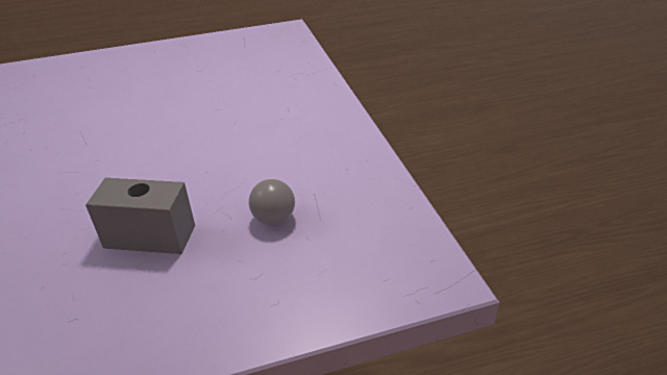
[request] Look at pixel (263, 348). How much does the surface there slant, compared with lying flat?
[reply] 0 deg
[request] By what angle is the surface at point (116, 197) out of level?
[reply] 0 deg
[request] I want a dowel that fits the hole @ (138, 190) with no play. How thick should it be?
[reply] 18 millimeters
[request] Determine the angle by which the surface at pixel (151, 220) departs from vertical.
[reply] 0 deg
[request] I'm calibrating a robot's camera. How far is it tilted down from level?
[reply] 39 deg
